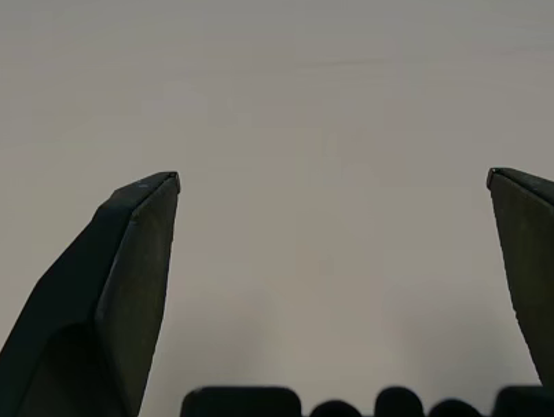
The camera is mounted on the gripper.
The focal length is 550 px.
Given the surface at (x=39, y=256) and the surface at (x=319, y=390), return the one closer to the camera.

the surface at (x=319, y=390)

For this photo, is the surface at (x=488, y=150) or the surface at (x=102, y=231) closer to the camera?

the surface at (x=102, y=231)

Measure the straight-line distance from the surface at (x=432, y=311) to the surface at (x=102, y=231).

13.1cm

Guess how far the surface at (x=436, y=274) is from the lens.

20.1cm

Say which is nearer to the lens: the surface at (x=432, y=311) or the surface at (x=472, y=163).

the surface at (x=432, y=311)

